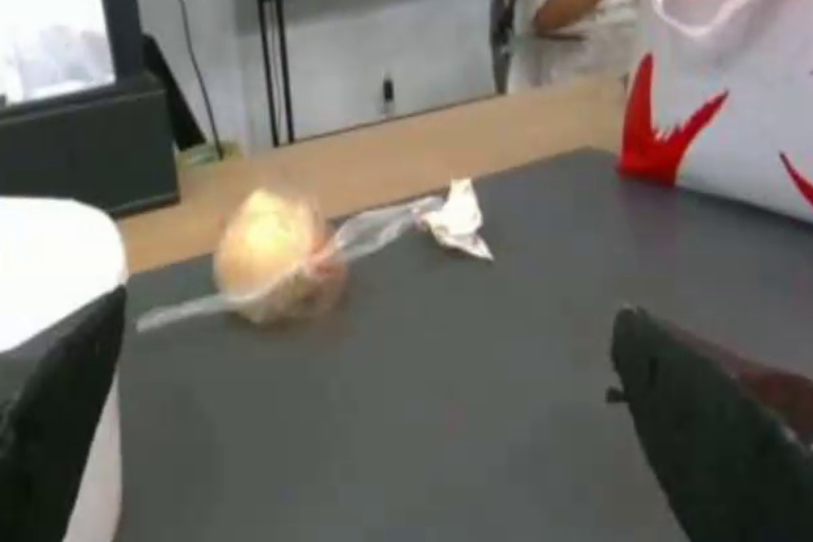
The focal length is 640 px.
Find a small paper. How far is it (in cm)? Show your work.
Pixel: (456, 223)
Edge pixels: (430, 232), (482, 218)
Apparent span = sqrt((482 - 430)**2 + (232 - 218)**2) = 54 px
Real span ~ 4.1 cm
Distance = focal length * real span / apparent span = 640 * 4.1 / 54 = 48.6 cm
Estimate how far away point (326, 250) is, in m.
0.42
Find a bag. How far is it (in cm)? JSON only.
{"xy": [788, 92], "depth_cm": 41.4}
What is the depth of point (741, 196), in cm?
47.7
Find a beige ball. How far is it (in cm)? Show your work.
Pixel: (276, 232)
Edge pixels: (215, 280), (329, 235)
Apparent span = sqrt((329 - 215)**2 + (280 - 235)**2) = 123 px
Real span ~ 7.9 cm
Distance = focal length * real span / apparent span = 640 * 7.9 / 123 = 41.1 cm
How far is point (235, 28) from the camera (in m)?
2.83
